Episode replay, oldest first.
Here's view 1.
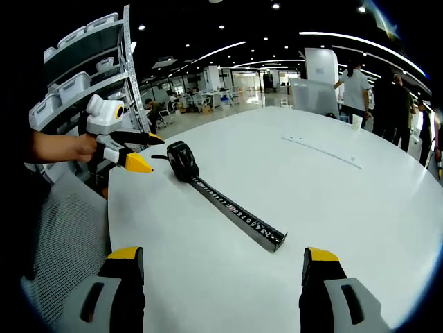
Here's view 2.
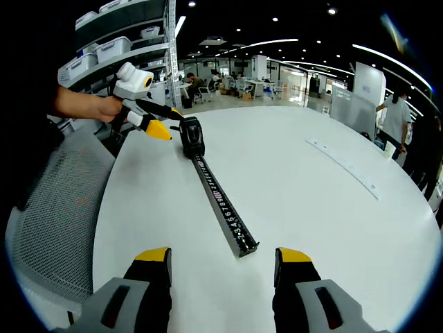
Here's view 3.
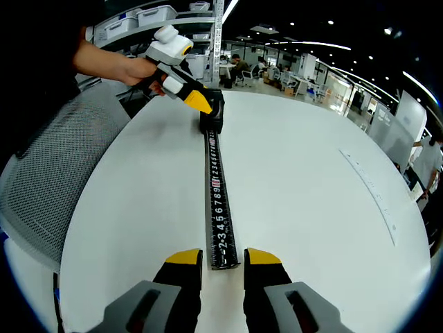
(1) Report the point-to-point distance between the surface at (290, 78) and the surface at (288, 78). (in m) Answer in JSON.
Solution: {"result_m": 0.077}
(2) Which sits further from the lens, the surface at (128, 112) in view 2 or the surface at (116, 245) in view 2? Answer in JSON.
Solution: {"result": "surface at (128, 112) in view 2"}
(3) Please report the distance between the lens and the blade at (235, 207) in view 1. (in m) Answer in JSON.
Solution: {"result_m": 0.238}
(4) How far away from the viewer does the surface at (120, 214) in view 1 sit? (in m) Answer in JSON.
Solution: {"result_m": 0.273}
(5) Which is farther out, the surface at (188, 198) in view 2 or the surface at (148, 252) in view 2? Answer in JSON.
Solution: {"result": "surface at (188, 198) in view 2"}
